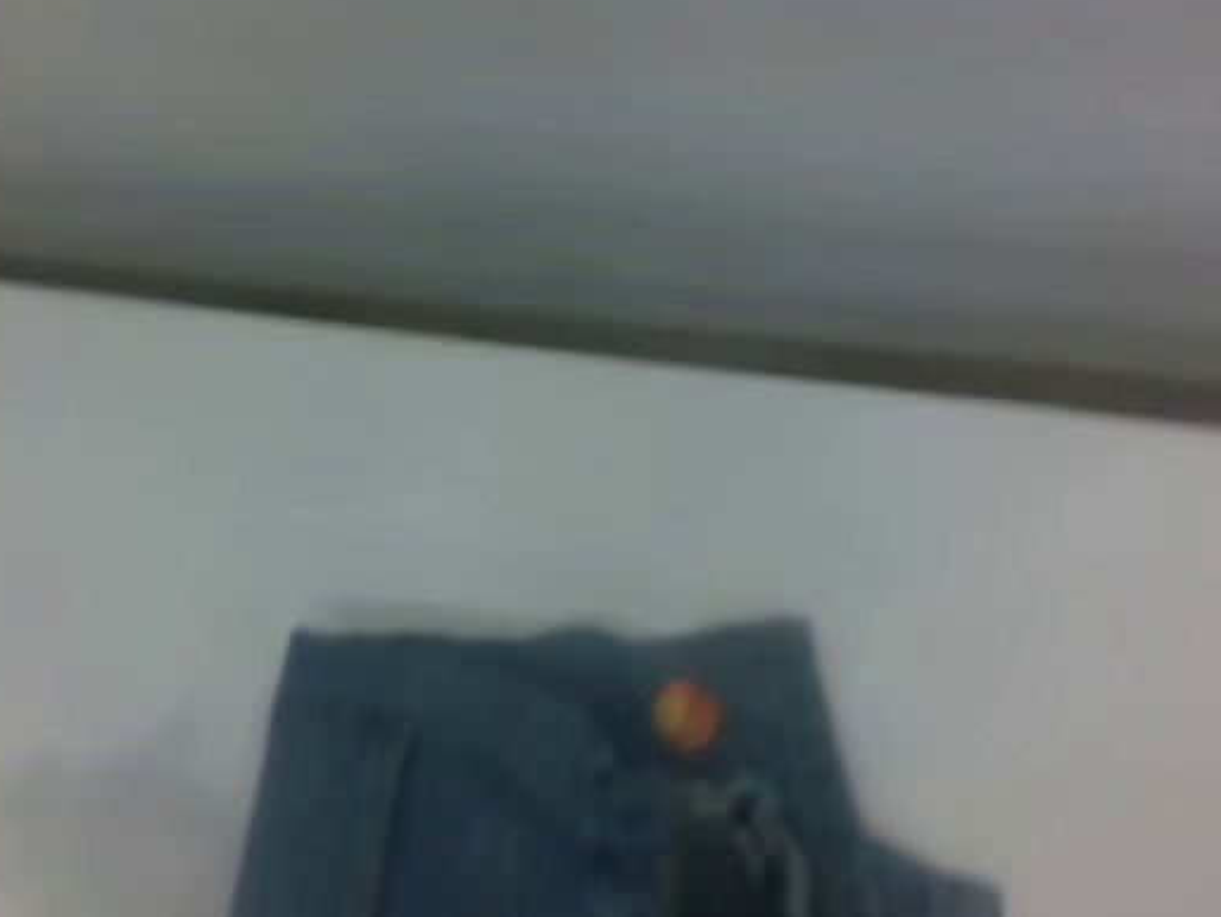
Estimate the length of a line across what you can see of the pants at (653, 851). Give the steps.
Real size ≈ 25.5 cm
Edges: (245, 851), (901, 851)
Apparent size = 901 - 245 = 656 px
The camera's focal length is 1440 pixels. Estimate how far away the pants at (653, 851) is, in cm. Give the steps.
Distance from the camera = focal length * real size / apparent size = 1440 * 25.5 / 656 = 56.0 cm
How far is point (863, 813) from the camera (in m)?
0.571
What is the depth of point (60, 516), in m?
0.723
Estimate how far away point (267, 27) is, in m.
0.633
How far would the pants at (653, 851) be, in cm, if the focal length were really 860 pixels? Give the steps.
Distance from the camera = focal length * real size / apparent size = 860 * 25.5 / 656 = 33.4 cm
